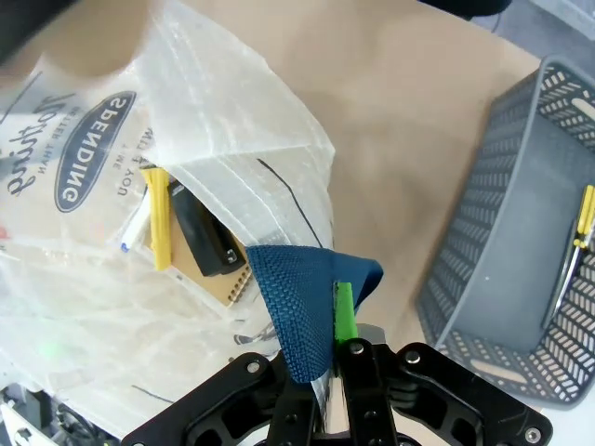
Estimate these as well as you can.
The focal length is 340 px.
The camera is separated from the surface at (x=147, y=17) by 32.8 centimeters.
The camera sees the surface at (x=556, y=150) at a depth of 30.4 centimeters.
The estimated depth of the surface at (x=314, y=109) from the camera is 33.4 centimeters.
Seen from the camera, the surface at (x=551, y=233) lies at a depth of 31.6 centimeters.
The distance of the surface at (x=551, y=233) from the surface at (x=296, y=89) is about 33.1 centimeters.
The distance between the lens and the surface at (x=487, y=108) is 31.9 centimeters.
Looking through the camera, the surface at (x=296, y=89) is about 33.2 centimeters away.
